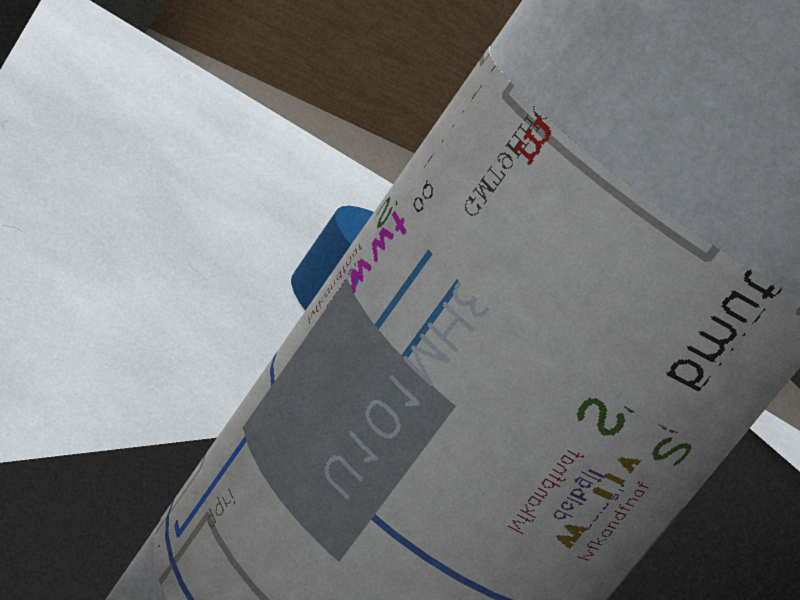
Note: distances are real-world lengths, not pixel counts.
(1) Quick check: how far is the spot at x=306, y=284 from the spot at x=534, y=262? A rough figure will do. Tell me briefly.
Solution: About 8 inches.
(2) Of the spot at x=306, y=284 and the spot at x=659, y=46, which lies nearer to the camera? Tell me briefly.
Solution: the spot at x=659, y=46
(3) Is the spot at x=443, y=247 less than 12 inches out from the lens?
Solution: yep
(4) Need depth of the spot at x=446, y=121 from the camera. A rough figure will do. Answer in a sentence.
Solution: I'd estimate 7 inches.
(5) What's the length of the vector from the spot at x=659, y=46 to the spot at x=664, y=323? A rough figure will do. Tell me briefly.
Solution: Around 1 inch.
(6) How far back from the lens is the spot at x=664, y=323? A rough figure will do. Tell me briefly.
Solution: 6 inches.
